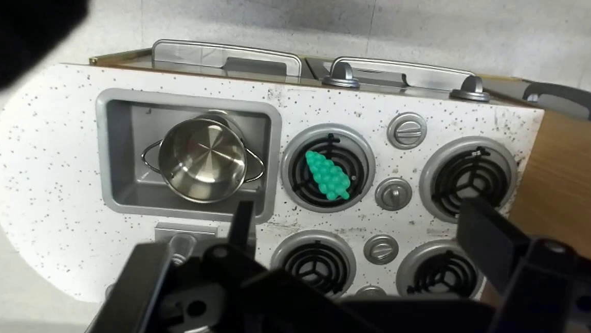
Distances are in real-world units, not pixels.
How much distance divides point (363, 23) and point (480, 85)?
555 millimetres

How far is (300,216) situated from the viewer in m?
0.57

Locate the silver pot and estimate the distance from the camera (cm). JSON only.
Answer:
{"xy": [203, 160], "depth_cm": 58.2}

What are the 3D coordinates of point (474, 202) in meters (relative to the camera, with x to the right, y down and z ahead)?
(0.071, 0.014, 0.150)

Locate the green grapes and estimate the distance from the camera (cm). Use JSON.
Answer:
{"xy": [327, 176], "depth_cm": 49.9}

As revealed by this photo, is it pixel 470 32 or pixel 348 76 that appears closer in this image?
pixel 348 76

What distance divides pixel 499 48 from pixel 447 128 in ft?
2.23

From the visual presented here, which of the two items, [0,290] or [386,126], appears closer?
[386,126]

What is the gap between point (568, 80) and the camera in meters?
1.07

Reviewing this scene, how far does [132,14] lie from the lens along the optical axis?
101.4 cm

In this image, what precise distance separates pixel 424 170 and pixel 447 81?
0.18m

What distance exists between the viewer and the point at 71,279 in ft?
2.00

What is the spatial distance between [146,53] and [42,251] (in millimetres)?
364

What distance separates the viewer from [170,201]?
1.908ft

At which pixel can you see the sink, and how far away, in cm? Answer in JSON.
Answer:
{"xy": [104, 153], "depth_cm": 53.3}

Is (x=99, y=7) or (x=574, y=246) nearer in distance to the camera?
(x=574, y=246)

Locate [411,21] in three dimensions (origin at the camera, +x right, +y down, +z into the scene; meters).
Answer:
(0.310, -0.386, 1.014)

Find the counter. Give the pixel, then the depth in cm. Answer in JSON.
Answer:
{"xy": [47, 164], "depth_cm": 53.8}

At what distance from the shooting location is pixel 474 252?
0.489 ft

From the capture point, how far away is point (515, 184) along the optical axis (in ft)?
1.79

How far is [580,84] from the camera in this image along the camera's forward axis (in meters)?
1.07
